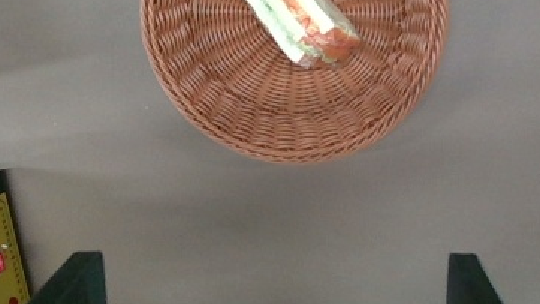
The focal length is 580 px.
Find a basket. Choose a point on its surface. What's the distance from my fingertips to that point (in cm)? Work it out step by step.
Where the fingertips would meet: pixel (281, 261), depth ≈ 16.3 cm
Basket: pixel (187, 45), depth ≈ 59.7 cm
Ahead = object depth - fingertip depth = 59.7 - 16.3 = 43.4 cm
Right of the fingertips ≈ -12.8 cm
Down from the fingertips ≈ -8.3 cm
Distance = sqrt(ahead^2 + right^2 + down^2) = sqrt(43.4^2 + (-12.8)^2 + (-8.3)^2) = 46.0 cm
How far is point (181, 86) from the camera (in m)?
0.578
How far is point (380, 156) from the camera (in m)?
0.639
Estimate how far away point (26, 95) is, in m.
0.630
